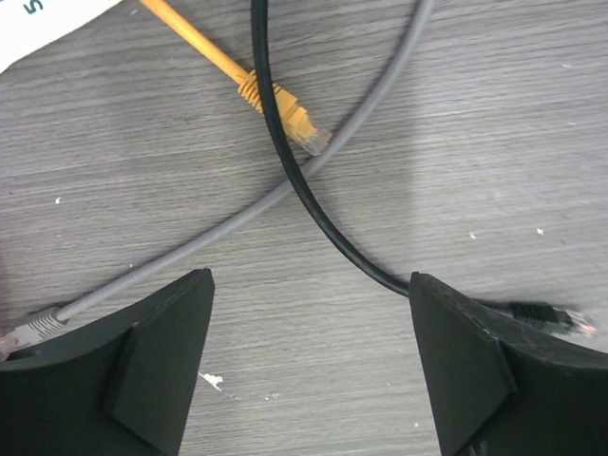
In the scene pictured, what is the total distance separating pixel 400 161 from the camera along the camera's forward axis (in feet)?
0.62

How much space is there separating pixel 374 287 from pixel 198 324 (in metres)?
0.11

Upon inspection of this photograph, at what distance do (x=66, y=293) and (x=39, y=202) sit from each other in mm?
50

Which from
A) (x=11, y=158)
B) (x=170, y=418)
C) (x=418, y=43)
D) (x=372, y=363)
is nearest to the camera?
(x=170, y=418)

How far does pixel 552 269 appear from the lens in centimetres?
21.1

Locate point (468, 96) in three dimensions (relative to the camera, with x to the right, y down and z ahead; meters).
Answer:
(0.073, -0.058, 0.179)

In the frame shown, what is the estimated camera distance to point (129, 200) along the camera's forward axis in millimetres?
199

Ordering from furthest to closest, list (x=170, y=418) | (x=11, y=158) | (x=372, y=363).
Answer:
1. (x=372, y=363)
2. (x=11, y=158)
3. (x=170, y=418)

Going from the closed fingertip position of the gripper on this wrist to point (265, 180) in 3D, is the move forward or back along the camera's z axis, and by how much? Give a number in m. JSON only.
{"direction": "forward", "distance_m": 0.046}

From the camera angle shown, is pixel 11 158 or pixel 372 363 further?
pixel 372 363

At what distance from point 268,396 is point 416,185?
15.1cm

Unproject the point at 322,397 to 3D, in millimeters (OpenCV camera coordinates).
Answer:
(11, 102, 246)

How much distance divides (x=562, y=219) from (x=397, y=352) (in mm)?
112

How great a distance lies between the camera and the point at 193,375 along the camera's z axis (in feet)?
0.42

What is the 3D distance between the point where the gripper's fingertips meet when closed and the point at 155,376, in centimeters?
6.5

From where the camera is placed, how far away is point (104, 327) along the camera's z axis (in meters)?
0.09

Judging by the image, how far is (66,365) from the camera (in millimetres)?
66

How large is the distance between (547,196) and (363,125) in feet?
0.32

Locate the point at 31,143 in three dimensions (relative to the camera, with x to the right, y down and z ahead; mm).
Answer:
(-123, -38, 189)

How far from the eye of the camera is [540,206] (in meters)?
0.20

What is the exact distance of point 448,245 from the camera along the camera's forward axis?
0.21 metres

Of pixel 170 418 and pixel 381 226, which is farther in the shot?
pixel 381 226

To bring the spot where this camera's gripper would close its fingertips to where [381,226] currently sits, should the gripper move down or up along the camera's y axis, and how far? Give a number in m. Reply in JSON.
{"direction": "up", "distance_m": 0.019}

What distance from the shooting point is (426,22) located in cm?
16.6

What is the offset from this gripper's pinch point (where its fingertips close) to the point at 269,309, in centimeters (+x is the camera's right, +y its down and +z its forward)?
(-2.0, 2.5, 7.3)

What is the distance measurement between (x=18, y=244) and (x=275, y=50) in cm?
15.9

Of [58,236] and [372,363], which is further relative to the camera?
[372,363]
